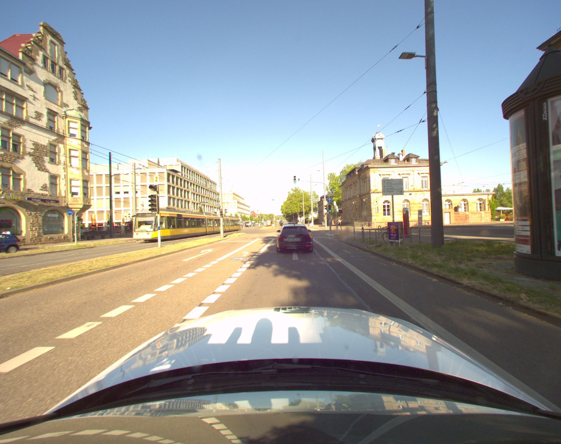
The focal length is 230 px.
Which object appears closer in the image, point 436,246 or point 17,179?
point 436,246

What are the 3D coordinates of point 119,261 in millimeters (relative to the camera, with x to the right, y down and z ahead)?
(-6081, 1489, 8845)

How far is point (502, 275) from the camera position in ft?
17.1

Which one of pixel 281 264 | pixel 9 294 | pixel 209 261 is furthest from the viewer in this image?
pixel 209 261

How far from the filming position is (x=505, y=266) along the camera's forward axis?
19.7ft

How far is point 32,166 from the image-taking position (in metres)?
24.6

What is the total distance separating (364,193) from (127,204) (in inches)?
2749

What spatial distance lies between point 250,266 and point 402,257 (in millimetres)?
5473

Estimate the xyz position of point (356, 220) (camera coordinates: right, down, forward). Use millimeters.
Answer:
(15432, -373, 44928)

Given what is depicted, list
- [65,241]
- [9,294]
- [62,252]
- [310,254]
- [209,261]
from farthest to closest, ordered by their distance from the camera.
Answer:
[65,241] → [62,252] → [310,254] → [209,261] → [9,294]

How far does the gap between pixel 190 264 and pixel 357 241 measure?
1045 centimetres

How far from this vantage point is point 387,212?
3792 centimetres

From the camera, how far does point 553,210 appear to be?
4668 mm

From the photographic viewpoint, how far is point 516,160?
530 cm

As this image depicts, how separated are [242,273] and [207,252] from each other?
606 cm

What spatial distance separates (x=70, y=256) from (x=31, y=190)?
768 inches

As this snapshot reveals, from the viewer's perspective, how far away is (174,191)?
251 feet

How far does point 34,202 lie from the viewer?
24.7m

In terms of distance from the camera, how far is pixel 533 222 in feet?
16.2

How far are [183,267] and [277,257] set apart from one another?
12.3ft

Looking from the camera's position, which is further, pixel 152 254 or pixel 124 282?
pixel 152 254

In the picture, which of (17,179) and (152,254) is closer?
(152,254)

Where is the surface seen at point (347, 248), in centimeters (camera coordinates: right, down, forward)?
(374, 143, 1239)
